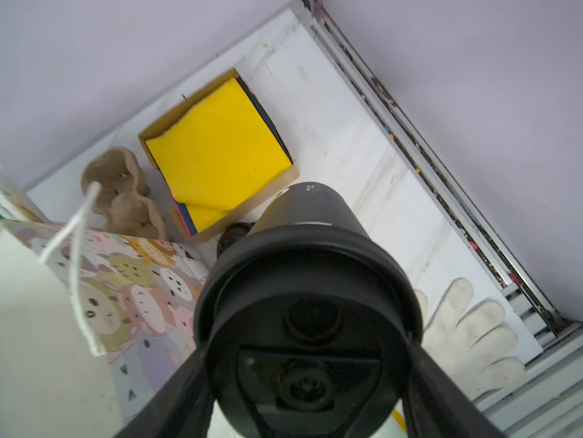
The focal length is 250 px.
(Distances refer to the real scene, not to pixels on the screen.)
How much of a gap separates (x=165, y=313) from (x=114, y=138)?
44.5 cm

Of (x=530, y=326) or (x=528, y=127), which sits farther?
(x=530, y=326)

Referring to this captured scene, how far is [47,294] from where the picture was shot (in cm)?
29.5

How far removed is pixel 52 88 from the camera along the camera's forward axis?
44.1 centimetres

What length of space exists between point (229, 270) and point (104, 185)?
51.8 cm

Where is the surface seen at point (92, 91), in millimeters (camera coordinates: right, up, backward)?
(-372, 224, -477)

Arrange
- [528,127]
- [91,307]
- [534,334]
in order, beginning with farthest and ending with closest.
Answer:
[534,334], [528,127], [91,307]

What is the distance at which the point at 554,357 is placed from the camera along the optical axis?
327mm

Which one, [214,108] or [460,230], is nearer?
[460,230]

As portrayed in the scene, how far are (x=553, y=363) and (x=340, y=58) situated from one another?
580 mm

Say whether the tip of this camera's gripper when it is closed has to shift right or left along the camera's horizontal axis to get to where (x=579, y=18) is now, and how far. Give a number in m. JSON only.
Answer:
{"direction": "right", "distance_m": 0.222}

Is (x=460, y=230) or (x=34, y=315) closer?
(x=34, y=315)

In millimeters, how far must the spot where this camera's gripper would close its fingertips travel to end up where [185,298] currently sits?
242

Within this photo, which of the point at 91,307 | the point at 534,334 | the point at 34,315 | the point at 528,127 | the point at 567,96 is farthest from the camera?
the point at 534,334

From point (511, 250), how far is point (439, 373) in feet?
1.539

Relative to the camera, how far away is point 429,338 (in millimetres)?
353

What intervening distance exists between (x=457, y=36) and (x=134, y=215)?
0.534 meters

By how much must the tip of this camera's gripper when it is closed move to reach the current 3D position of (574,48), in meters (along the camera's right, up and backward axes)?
(0.233, 0.181, -0.091)

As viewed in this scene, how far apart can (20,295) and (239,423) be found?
12.58 inches

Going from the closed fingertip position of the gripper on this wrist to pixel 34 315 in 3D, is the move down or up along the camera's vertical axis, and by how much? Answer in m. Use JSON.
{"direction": "down", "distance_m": 0.048}

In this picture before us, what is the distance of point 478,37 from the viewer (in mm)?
254

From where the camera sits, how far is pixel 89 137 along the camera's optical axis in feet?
1.802

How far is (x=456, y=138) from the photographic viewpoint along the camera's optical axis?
370 mm

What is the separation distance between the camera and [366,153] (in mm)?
420

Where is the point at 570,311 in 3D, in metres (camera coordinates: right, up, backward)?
(0.420, -0.129, -0.347)

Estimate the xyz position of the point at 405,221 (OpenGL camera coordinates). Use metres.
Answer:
(0.188, -0.003, -0.391)

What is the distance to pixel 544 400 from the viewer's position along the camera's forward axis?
322 millimetres
